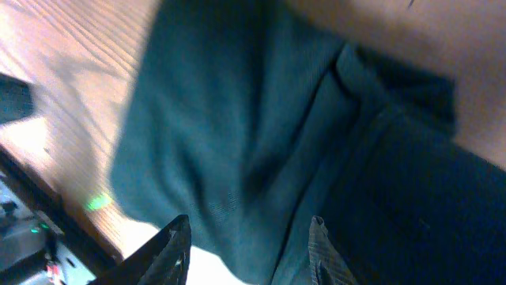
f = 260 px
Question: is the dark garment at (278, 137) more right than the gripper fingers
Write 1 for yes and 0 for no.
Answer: 1

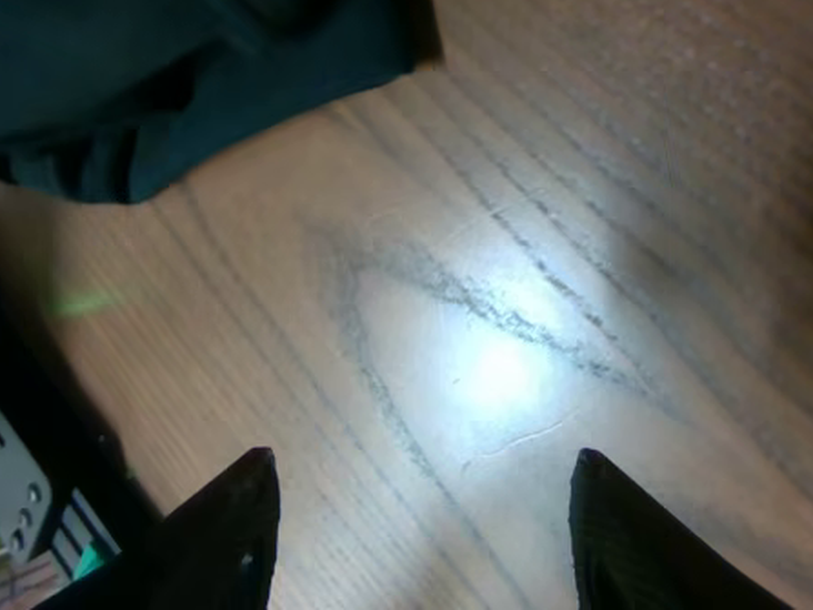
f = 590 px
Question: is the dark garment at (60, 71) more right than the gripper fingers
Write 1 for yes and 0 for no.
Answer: 0

